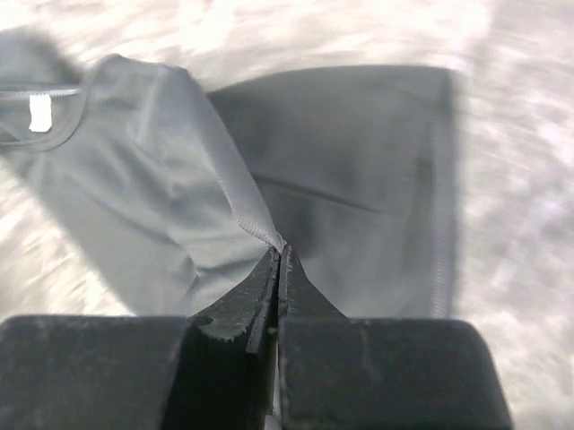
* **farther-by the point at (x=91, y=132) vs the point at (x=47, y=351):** 278 mm
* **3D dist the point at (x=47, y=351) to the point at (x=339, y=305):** 291 mm
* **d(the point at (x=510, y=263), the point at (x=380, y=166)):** 136 mm
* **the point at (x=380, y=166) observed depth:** 306 mm
